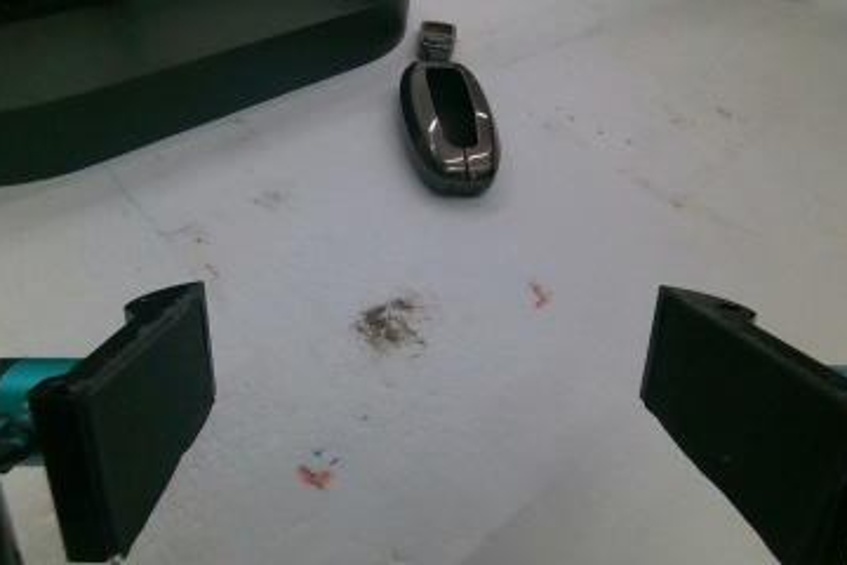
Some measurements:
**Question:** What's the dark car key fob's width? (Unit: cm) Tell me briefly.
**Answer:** Roughly 3.7 cm.

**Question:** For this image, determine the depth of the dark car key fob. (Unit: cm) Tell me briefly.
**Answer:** Looks like 20.9 cm.

